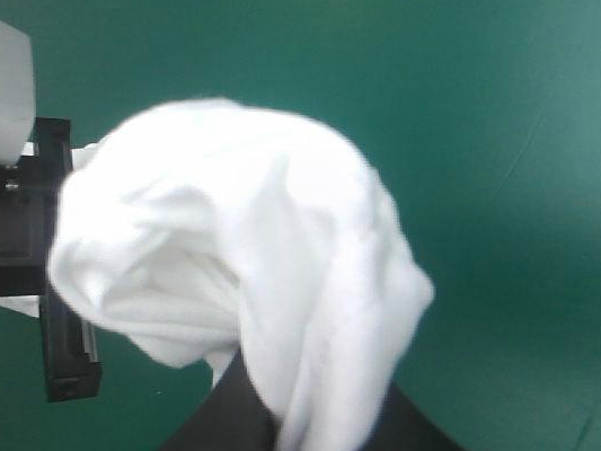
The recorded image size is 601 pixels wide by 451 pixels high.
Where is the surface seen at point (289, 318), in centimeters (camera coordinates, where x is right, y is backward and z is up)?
(-0.2, -8.7, -1.5)

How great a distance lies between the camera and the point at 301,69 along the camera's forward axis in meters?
0.286

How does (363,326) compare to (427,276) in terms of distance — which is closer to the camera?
(363,326)

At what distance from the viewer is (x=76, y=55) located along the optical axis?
1.286 feet

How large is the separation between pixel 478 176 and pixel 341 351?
0.172 metres

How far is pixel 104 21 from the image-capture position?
376mm

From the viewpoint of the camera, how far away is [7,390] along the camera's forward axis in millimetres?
428

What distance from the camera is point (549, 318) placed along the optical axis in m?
0.221

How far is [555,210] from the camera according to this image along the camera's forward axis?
22.0cm

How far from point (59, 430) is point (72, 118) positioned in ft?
0.714

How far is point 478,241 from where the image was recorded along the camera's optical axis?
0.775 ft

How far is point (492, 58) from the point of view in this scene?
0.234 meters

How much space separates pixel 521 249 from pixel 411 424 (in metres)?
0.165

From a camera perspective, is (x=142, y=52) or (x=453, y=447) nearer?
(x=453, y=447)

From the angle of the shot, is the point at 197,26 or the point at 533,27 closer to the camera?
the point at 533,27

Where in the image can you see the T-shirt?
(261, 265)

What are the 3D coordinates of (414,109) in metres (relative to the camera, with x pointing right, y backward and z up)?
(0.051, -0.252, 0.052)

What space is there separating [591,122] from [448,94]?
0.189 feet
